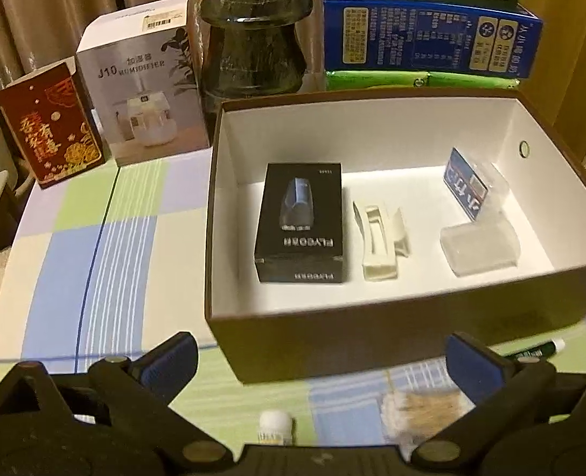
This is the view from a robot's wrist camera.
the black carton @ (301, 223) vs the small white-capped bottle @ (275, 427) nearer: small white-capped bottle
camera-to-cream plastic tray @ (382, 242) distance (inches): 15.2
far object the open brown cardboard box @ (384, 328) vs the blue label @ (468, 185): blue label
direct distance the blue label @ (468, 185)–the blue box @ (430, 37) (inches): 7.3
